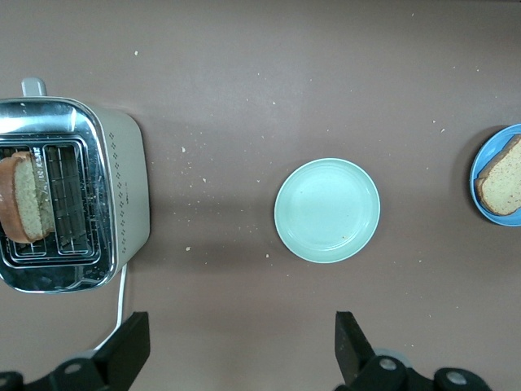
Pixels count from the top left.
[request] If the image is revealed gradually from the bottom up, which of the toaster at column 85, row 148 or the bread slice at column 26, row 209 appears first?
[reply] the bread slice
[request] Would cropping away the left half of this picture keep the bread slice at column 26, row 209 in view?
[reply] no
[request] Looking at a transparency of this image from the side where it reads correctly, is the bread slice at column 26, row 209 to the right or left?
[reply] left
